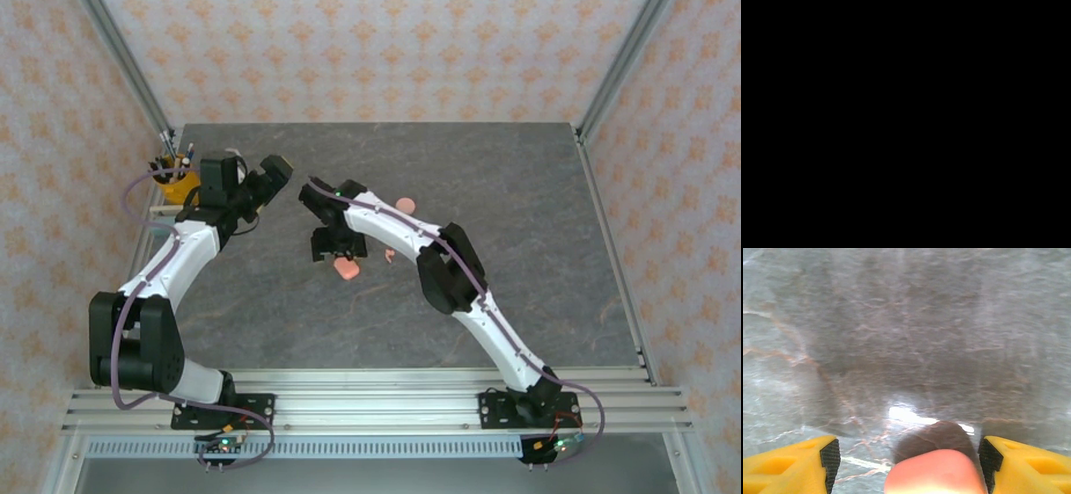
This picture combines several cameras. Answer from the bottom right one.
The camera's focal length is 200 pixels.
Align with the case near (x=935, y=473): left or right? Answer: right
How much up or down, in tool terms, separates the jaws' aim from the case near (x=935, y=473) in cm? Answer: down by 0.3
